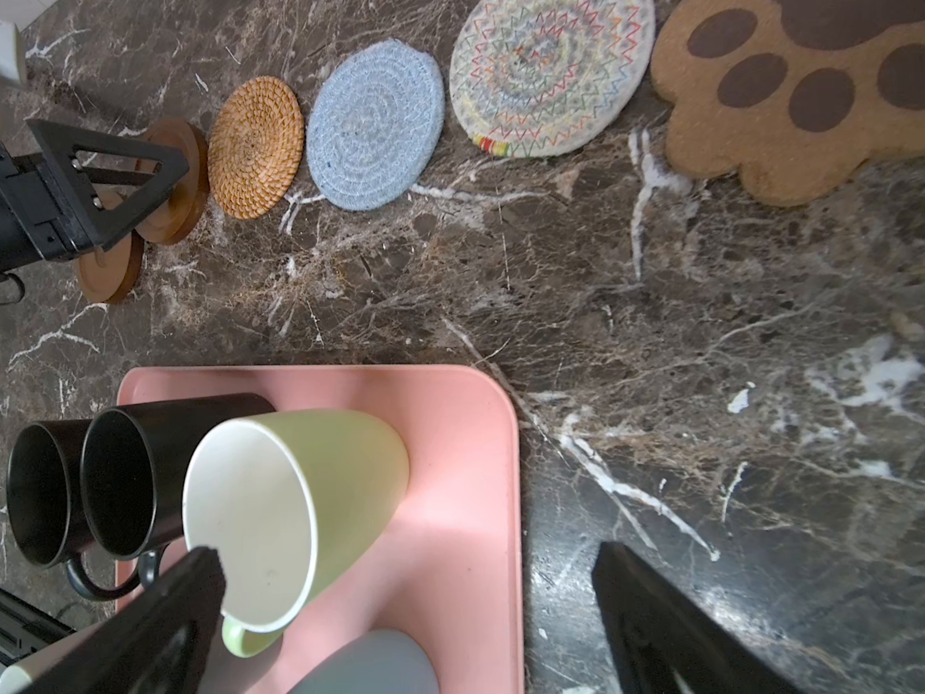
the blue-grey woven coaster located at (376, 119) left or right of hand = left
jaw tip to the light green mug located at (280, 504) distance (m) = 0.141
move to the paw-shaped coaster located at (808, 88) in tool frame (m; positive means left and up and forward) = (-0.171, 0.104, 0.128)
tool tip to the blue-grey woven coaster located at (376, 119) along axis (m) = 0.234
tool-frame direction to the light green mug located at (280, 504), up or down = down
